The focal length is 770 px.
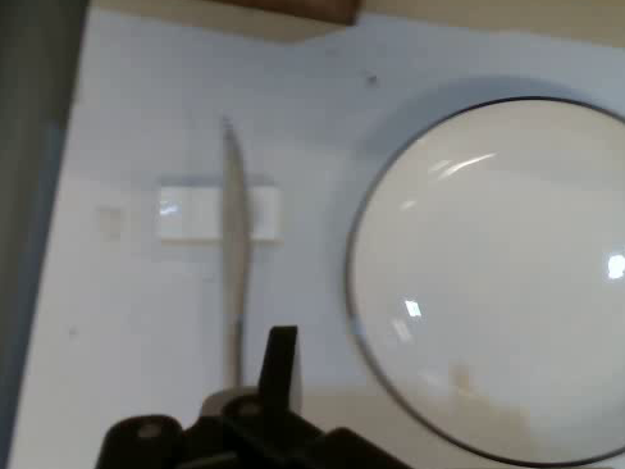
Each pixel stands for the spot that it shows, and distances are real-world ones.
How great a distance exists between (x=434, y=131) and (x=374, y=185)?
4.4cm

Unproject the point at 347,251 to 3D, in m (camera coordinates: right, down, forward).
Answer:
(0.020, 0.010, 0.433)

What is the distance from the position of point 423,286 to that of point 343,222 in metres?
0.058

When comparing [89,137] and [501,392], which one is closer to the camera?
[501,392]

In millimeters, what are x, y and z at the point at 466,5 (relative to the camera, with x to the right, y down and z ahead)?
(86, -128, 430)

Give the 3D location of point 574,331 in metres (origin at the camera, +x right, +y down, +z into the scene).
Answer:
(0.135, 0.050, 0.401)

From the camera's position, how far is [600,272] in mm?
400

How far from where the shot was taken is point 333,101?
442 millimetres

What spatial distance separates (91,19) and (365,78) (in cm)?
17.7

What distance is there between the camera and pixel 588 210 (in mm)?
403

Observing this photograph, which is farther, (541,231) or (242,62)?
(242,62)

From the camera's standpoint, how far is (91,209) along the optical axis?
0.470 meters

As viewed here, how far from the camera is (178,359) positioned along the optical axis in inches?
17.75

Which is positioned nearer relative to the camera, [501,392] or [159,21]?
[501,392]

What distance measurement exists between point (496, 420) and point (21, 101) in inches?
15.82

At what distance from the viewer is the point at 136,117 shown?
1.537ft

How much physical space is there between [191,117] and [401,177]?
13.6 centimetres

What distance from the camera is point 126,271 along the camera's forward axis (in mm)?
462

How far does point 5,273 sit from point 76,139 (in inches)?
6.29

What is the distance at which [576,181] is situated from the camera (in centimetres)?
40.2

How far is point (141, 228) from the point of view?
463mm
